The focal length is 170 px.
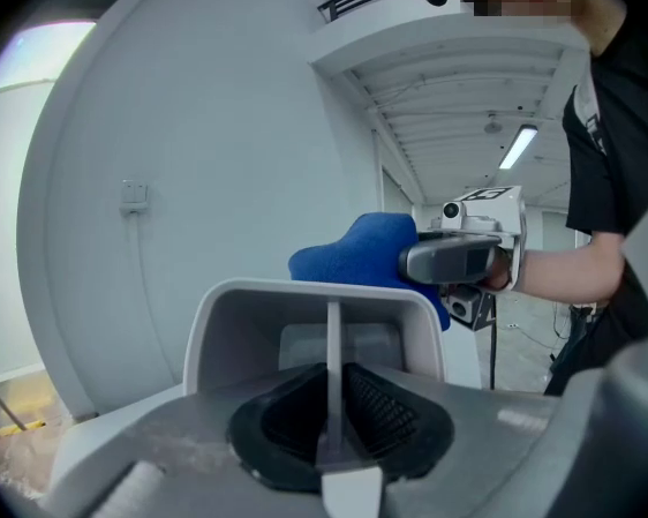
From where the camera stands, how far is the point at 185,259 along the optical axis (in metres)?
0.475

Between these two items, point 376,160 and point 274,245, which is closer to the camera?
point 274,245

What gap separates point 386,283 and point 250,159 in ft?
2.474

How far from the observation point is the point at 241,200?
2.049ft

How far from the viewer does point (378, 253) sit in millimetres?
108

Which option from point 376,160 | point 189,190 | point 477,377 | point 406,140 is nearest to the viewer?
point 477,377

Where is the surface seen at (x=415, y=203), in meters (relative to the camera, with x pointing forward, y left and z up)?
(4.132, -2.355, 1.477)

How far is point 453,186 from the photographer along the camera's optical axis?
3185 mm

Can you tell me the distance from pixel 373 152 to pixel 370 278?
193.4 cm

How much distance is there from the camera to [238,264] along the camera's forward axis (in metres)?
0.622

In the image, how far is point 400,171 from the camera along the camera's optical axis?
2622 mm

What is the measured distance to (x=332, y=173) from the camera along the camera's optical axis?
108.0 centimetres

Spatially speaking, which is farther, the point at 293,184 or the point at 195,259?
the point at 293,184

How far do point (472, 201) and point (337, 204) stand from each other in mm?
1024

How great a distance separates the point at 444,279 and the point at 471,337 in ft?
1.891

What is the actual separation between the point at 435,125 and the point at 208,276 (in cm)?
260.4

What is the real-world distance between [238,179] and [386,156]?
220.3 centimetres

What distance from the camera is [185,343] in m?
0.455

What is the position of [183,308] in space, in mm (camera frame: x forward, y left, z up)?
(464, 453, -150)

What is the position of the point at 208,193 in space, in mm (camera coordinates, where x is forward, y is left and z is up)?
(524, 393, 229)

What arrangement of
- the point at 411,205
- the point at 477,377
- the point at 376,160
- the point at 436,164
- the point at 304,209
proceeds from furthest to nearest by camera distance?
the point at 411,205
the point at 436,164
the point at 376,160
the point at 304,209
the point at 477,377

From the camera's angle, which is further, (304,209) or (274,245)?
(304,209)

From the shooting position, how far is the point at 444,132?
1.665m
